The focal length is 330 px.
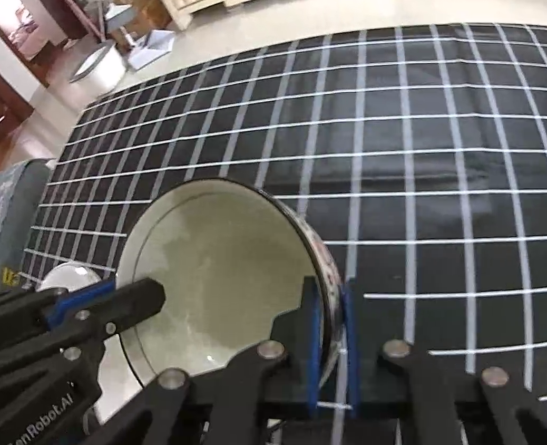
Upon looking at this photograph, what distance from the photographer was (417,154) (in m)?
0.28

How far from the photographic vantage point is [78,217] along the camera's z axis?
449mm

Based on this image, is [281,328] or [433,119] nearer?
[281,328]

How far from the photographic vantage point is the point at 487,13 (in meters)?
0.86

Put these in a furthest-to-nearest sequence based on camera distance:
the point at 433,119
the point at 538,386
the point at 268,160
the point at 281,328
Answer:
the point at 268,160 → the point at 433,119 → the point at 538,386 → the point at 281,328

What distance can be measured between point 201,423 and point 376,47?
433mm

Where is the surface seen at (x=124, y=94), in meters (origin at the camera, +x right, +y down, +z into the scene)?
(-0.307, -0.243, 0.557)

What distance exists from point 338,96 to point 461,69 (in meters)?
0.16

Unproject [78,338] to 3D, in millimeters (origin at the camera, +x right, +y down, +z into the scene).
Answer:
(-72, 42, 96)

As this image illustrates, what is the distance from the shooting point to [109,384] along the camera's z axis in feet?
0.98

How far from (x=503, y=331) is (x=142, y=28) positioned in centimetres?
203.2

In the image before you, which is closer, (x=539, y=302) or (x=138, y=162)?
(x=539, y=302)

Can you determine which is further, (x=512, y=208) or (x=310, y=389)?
(x=512, y=208)

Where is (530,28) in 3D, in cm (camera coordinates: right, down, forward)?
(35.5, -27.8, 28.5)

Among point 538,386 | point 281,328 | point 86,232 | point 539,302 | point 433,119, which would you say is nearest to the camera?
point 281,328

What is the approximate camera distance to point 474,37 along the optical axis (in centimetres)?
31.4

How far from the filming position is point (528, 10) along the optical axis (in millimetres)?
790

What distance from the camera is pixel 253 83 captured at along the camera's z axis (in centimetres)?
41.5

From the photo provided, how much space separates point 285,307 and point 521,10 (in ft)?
4.88

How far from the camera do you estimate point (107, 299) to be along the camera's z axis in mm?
127

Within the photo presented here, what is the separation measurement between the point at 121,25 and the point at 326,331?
1.85 meters

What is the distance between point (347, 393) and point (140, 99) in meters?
0.55

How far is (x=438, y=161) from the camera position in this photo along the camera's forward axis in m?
0.27
